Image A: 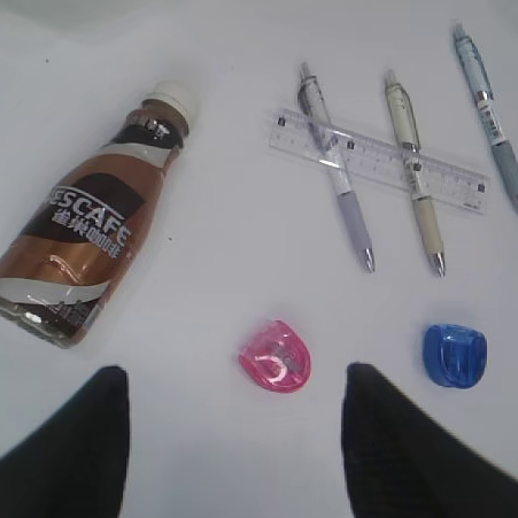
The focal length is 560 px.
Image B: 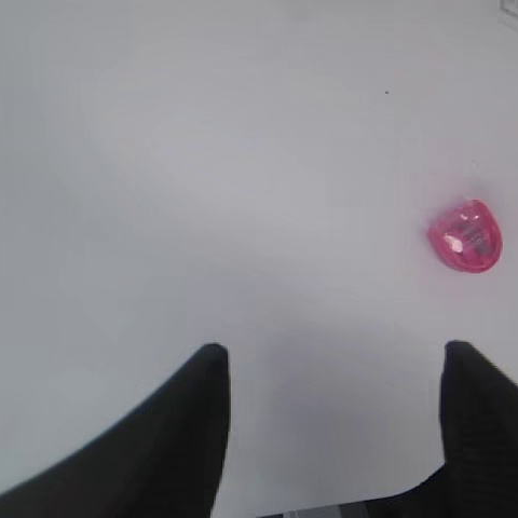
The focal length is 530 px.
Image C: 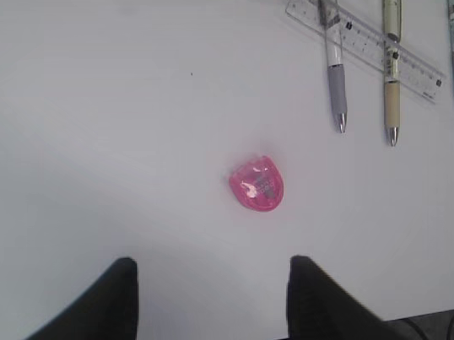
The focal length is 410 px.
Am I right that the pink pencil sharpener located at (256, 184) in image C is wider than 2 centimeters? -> yes
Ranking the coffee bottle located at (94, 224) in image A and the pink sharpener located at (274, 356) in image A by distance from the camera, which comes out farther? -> The pink sharpener sits farther back.
